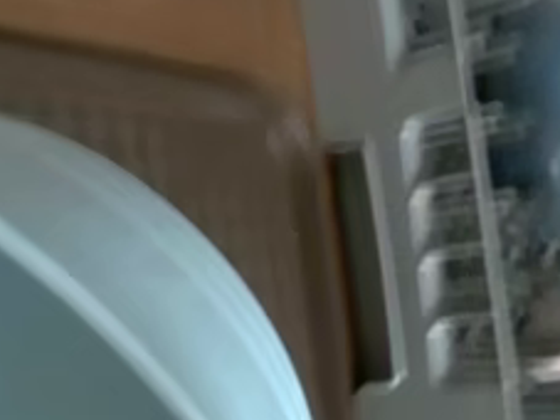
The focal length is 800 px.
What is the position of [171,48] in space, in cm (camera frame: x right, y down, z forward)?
(-5.3, -8.0, 40.4)

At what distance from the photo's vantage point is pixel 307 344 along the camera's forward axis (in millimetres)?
450

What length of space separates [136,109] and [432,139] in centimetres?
16.7

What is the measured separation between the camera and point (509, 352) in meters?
0.428

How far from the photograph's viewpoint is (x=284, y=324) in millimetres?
437

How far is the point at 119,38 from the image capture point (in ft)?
1.235

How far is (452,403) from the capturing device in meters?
0.442

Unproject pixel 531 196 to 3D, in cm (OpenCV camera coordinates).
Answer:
(18.5, -1.0, 58.2)

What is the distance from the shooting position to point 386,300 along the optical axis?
0.468 m

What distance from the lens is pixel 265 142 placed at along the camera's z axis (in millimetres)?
449

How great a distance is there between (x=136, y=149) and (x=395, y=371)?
0.661 feet

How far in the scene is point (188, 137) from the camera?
1.323 ft

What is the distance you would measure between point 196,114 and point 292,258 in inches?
3.93

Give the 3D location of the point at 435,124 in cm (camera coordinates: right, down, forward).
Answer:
(8.7, -4.7, 44.6)

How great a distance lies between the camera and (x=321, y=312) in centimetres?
46.5
